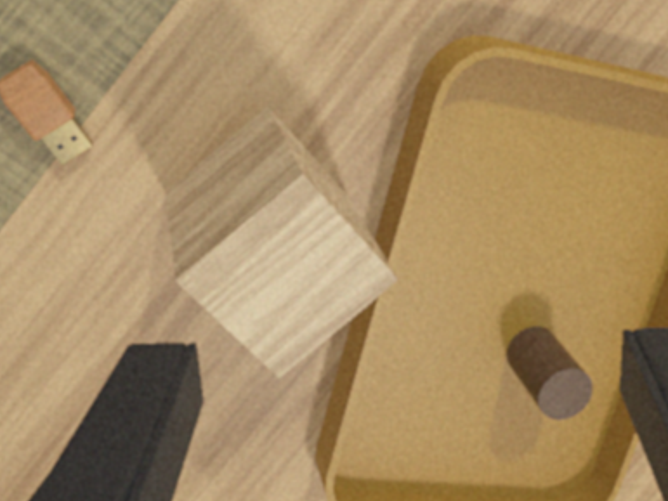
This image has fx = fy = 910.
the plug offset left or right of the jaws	11.5 cm to the left
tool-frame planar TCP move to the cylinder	5.9 cm to the right, 12.5 cm down
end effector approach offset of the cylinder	18.2 cm
